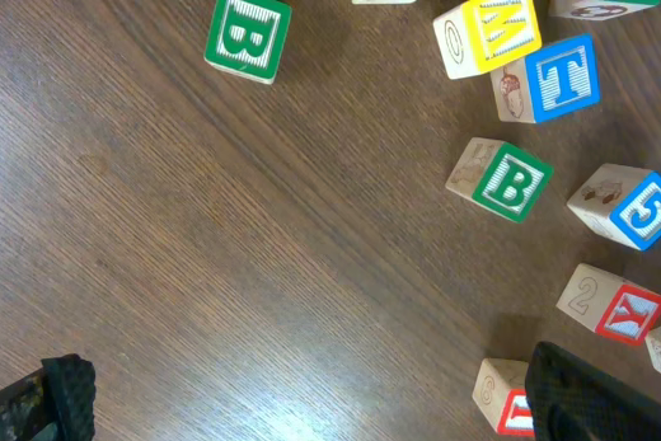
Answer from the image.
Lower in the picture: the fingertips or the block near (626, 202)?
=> In the picture, the fingertips appear lower than the block near (626, 202).
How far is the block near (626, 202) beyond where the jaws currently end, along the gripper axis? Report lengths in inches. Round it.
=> Roughly 5 in.
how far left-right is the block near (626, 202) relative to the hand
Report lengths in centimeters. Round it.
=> My estimate is 16 cm to the right.
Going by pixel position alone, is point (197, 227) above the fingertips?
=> Yes.
